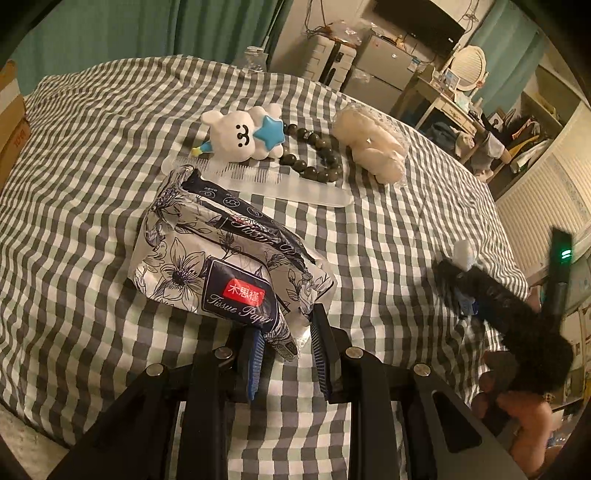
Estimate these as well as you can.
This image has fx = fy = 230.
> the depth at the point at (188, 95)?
20.4 centimeters.
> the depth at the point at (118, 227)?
13.4 centimeters.
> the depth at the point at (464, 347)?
17.7 centimeters.
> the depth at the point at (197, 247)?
9.2 centimeters.
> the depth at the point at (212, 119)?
16.6 centimeters.
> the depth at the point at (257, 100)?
23.3 centimeters.
